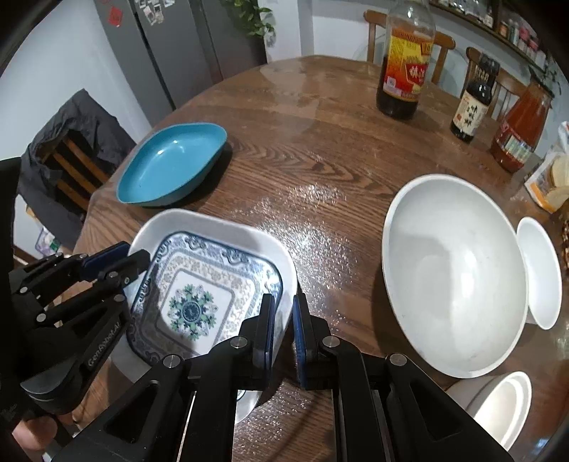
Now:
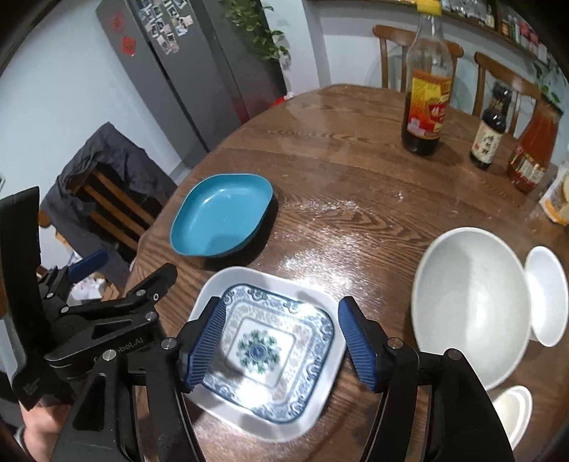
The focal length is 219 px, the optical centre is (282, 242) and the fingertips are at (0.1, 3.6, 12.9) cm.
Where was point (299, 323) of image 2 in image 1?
[240, 276]
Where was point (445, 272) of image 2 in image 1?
[421, 229]
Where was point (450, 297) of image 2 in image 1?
[428, 261]
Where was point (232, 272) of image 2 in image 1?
[169, 216]
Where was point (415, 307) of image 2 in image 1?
[387, 268]
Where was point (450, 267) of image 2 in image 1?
[426, 223]
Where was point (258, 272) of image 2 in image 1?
[196, 215]
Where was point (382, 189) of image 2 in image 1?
[351, 143]
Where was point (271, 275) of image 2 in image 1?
[211, 217]
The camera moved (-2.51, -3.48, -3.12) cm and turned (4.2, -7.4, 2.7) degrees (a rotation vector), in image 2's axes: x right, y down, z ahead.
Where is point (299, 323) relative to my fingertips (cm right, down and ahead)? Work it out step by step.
In image 1: (240, 276)
Lens distortion: small
With the camera's turn undone = (240, 276) rotated by (-4.2, 7.4, -2.7) degrees = (270, 293)
Shift in y = 293 - 323 = -30 px
Pixels from centre = 293 - 242 = 51 px
Depth = (focal length * move down - pixels from centre * move ahead) / shift = (219 * (-3.48) - 51 * (-3.12)) / (-30) = (-762.12 - (-159.12)) / (-30) = -603 / (-30) = 20.1 cm
Right of the camera ≈ 1.6 cm
Down from the camera ≈ 7.8 cm
Offset = (right, down, depth) - fingertips = (1.6, 7.8, 20.1) - (0.1, 3.6, 12.9) = (1.5, 4.2, 7.2) cm
Would closing now pinch that exact spot? no
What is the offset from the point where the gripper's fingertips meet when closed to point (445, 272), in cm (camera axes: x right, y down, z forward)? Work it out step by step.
In image 1: (421, 229)
Lens distortion: too large to triangulate
Estimated depth ≈ 16.0 cm
Right of the camera ≈ 15.1 cm
Down from the camera ≈ 2.8 cm
Offset = (right, down, depth) - fingertips = (15.1, 2.8, 16.0) - (0.1, 3.6, 12.9) = (15.0, -0.8, 3.1) cm
Would closing now pinch that exact spot? no
